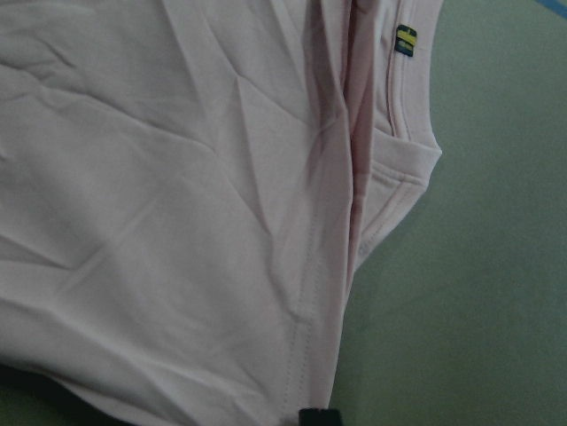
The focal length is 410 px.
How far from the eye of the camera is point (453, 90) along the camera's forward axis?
0.227 m

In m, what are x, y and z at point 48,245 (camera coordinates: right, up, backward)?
(-0.092, -0.013, -0.159)

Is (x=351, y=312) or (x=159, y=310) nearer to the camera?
(x=159, y=310)

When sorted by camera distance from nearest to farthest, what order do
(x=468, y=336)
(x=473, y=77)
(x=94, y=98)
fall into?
(x=94, y=98) < (x=468, y=336) < (x=473, y=77)

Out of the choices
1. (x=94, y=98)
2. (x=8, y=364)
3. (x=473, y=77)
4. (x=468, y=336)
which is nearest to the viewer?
(x=8, y=364)

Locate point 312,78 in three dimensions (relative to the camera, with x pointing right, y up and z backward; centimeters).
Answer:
(1.4, 6.6, -20.2)

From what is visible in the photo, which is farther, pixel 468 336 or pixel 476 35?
pixel 476 35

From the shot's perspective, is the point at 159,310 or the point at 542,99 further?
the point at 542,99

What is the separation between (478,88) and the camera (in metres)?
0.233

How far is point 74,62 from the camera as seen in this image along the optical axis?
17.3 cm

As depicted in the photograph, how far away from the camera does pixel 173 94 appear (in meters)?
0.182

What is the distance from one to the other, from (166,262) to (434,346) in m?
0.129

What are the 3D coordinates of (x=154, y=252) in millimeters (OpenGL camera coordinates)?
(-53, -17, -169)

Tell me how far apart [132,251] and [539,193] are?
216 millimetres

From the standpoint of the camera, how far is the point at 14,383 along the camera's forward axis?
0.150 meters

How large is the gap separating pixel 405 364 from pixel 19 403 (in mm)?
157

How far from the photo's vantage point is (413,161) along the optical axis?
8.12 inches

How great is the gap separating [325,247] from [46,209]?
0.378ft

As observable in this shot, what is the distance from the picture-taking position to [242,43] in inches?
7.74

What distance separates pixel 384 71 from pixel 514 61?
0.090 metres

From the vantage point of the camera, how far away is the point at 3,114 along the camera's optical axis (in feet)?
0.530

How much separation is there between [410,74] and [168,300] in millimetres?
167

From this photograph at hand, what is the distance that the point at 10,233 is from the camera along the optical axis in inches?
6.12
